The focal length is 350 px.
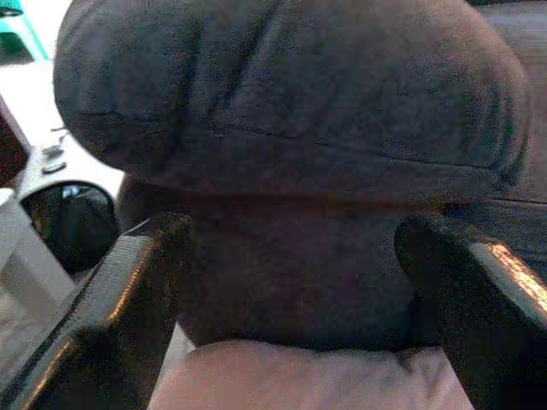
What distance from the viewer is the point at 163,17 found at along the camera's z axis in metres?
0.121

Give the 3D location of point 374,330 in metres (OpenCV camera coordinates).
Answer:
(0.093, 0.118, 0.319)

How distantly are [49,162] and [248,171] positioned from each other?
27.72 inches

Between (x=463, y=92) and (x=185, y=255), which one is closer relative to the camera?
(x=185, y=255)

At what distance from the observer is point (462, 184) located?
0.181m

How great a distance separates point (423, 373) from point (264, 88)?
0.260m

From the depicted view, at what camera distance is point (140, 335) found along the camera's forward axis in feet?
0.214

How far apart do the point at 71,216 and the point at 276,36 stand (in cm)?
77.2

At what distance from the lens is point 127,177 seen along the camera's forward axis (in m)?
0.206

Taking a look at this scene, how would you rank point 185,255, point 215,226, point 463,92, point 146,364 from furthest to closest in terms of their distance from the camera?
point 215,226
point 463,92
point 185,255
point 146,364

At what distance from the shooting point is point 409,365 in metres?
0.282

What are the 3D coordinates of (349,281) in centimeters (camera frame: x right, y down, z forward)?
(5.9, 6.2, 27.4)

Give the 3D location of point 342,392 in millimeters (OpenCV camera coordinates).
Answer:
(52, 146, 265)

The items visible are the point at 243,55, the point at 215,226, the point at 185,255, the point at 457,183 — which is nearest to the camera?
the point at 185,255

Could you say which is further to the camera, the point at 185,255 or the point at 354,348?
the point at 354,348

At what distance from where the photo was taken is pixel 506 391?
0.062m

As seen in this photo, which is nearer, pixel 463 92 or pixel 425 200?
pixel 463 92

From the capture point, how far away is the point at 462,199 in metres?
0.199

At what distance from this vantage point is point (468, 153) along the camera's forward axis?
0.166 metres

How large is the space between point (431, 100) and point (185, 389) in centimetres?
25.9

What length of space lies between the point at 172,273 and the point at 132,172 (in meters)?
0.099

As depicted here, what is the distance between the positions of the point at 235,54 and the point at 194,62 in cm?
1.5

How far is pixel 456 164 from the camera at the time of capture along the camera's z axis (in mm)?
169
